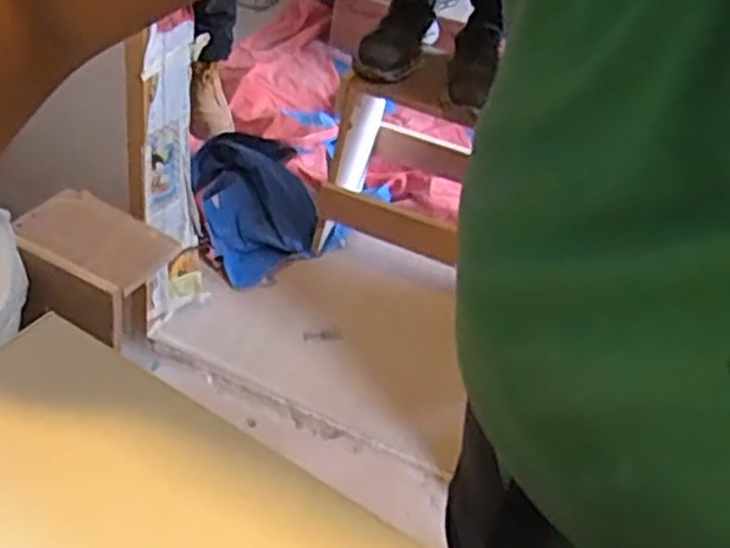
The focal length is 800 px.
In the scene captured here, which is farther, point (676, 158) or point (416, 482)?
point (416, 482)

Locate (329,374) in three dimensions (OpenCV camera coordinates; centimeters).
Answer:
(-7.4, 19.8, 157.6)

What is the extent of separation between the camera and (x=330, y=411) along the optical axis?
1516mm

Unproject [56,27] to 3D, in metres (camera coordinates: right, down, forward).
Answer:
(-0.098, -0.078, 0.241)

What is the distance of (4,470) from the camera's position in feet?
0.94

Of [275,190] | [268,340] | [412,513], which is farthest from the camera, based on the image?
[275,190]

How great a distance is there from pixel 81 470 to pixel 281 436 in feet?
3.95

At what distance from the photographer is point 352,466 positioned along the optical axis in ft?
4.79

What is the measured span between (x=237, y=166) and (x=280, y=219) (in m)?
0.18

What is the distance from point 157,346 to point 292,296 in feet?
1.04

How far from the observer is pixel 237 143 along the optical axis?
191.9cm

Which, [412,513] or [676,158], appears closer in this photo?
[676,158]

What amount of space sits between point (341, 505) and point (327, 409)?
4.004 feet

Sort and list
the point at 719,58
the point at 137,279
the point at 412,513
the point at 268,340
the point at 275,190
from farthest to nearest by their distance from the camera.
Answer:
the point at 275,190 > the point at 268,340 > the point at 412,513 > the point at 137,279 > the point at 719,58

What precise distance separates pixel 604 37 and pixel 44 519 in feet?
0.81

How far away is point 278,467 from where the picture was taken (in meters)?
0.32

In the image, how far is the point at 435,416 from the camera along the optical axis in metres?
1.52

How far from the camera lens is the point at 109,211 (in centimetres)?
121.0

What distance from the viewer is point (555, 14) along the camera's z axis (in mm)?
252

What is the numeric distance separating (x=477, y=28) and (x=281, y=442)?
852 millimetres

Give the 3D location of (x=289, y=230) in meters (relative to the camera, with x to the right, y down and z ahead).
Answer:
(-0.178, -0.100, 1.825)

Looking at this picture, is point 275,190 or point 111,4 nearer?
point 111,4

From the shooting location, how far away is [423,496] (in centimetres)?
143.9
